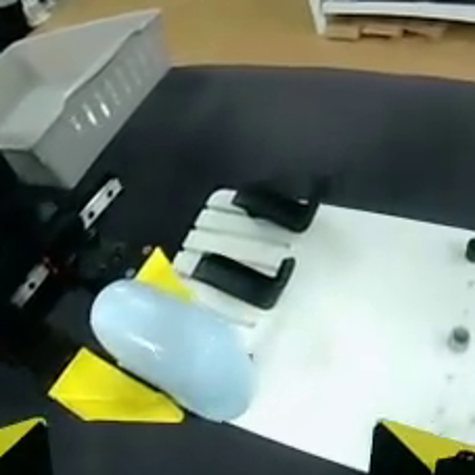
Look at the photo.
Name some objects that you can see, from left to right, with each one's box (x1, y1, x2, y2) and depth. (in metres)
- black plastic handle: [193, 253, 295, 310], 0.269 m
- black plastic handle: [232, 186, 320, 232], 0.292 m

